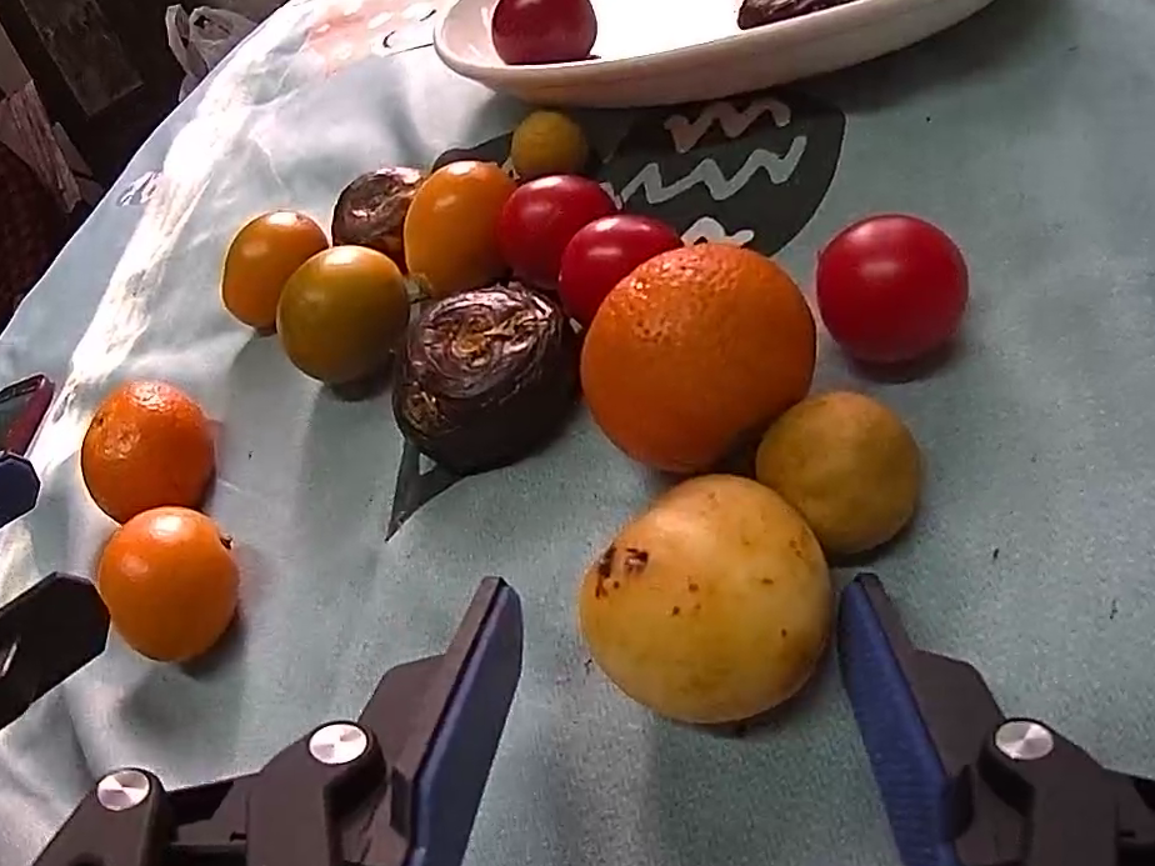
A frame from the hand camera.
After turning the image 90 degrees clockwise, is the dark brown fruit seen at (x=489, y=366) above or below the speckled yellow fruit seen at (x=704, y=609)?
Above.
If the dark brown fruit seen at (x=489, y=366) should be pushed toward the orange seen at (x=704, y=344), do the fingers go on its left or right side in the camera image?
Left.
